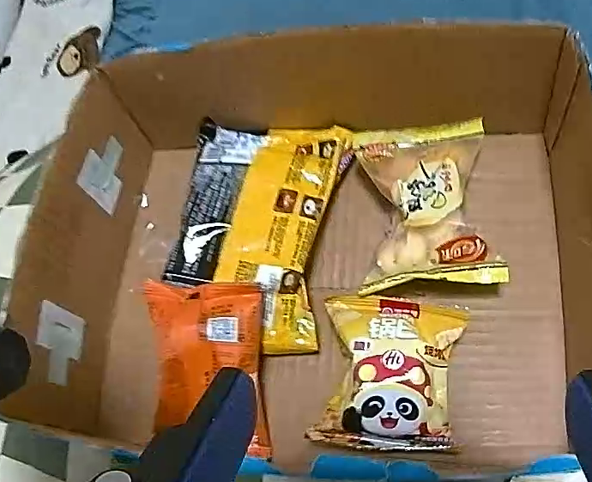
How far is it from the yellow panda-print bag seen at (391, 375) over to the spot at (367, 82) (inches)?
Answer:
Approximately 7.3 inches
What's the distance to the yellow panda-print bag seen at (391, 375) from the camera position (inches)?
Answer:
Approximately 10.7 inches
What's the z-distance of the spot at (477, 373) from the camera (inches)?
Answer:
Approximately 11.5 inches
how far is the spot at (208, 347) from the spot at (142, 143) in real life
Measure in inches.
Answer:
Approximately 7.6 inches
